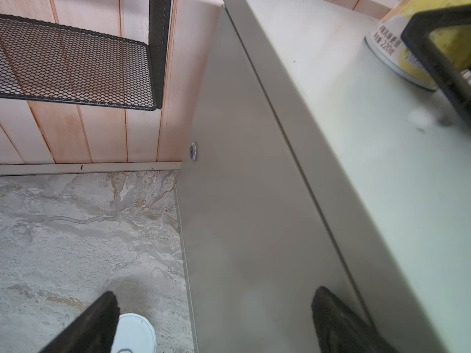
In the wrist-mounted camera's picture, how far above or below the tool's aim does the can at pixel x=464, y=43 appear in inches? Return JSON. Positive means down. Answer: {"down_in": -4.0}
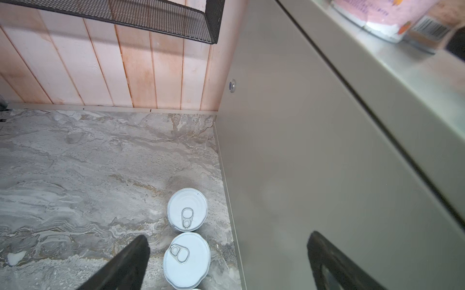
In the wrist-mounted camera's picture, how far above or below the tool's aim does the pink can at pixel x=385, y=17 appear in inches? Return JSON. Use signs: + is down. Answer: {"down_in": -4.7}
